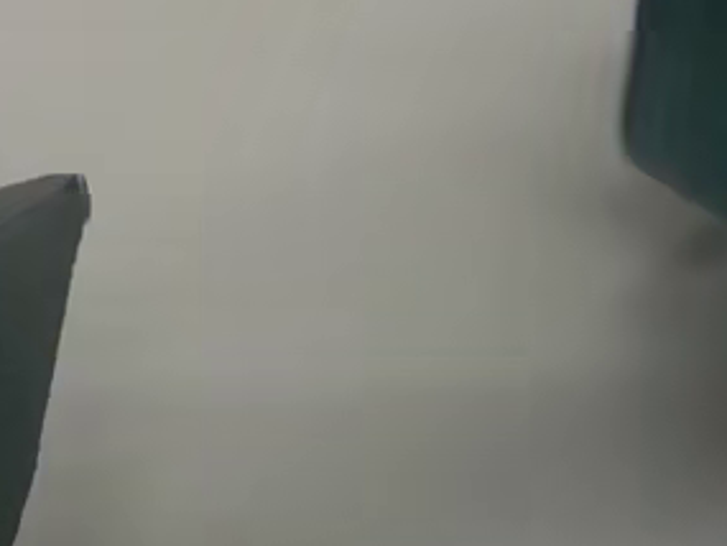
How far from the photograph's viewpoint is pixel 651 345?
10.9cm

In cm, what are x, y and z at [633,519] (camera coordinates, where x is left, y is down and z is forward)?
(-2.5, 2.2, 9.5)

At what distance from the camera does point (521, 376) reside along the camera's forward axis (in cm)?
10.8

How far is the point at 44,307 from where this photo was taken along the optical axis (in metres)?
0.09

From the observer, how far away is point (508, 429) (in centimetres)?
10.4

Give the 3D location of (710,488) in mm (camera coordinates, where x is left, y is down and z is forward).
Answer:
(-32, 20, 96)

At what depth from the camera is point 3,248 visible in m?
0.08

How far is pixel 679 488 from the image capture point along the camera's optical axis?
0.10 metres

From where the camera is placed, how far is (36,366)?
0.281ft

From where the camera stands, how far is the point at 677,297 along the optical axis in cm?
11.3

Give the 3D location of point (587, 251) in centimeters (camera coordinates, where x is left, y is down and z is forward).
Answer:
(-2.7, -0.3, 12.0)

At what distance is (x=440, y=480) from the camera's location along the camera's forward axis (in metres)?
0.10
